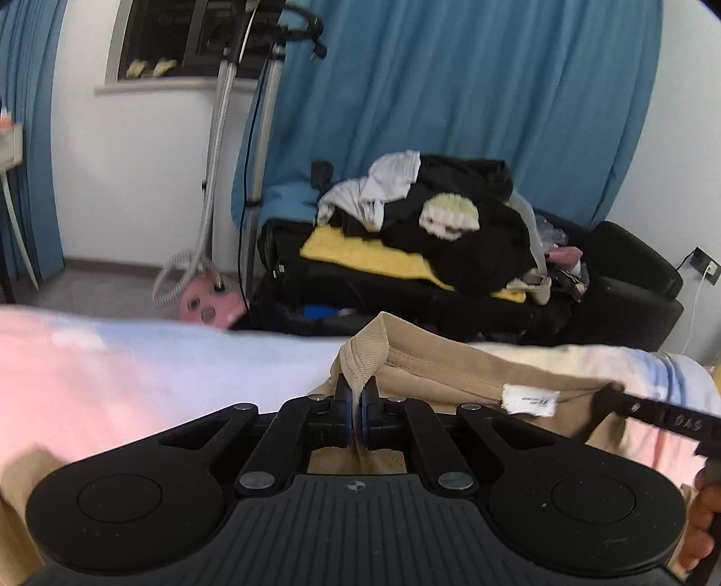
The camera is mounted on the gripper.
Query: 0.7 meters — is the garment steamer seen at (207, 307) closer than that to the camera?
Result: No.
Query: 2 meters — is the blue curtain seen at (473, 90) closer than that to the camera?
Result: Yes.
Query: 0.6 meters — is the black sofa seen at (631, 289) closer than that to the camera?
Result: No.
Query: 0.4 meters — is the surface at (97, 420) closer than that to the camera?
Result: Yes.
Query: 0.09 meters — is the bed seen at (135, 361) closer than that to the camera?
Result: No.
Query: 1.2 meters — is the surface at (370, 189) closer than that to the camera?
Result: Yes.
